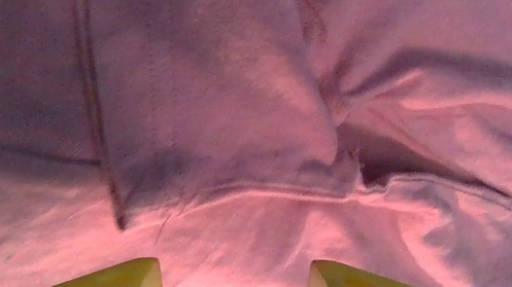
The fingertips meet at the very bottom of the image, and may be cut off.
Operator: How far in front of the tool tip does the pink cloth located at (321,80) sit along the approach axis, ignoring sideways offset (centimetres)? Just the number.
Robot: 8.7
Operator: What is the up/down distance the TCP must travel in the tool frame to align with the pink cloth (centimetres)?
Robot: up by 1.8
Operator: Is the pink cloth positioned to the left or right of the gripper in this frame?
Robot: right
